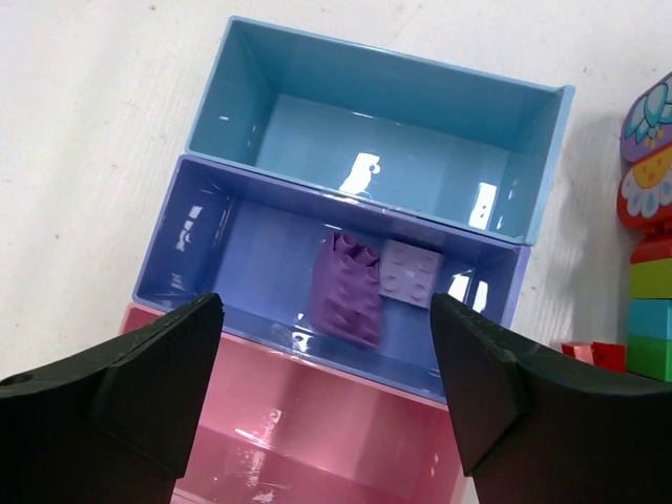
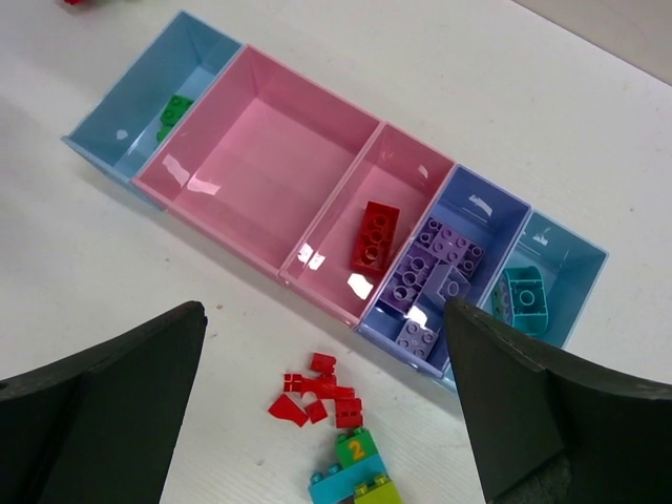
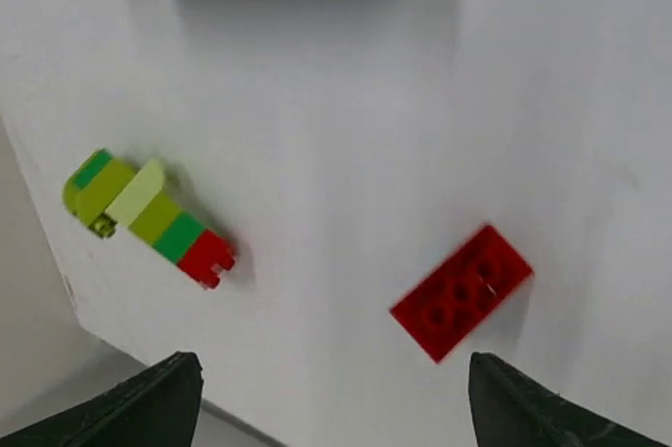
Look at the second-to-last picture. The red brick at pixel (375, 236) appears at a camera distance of 16 in.
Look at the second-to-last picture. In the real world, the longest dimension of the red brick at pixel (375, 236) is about 3 in.
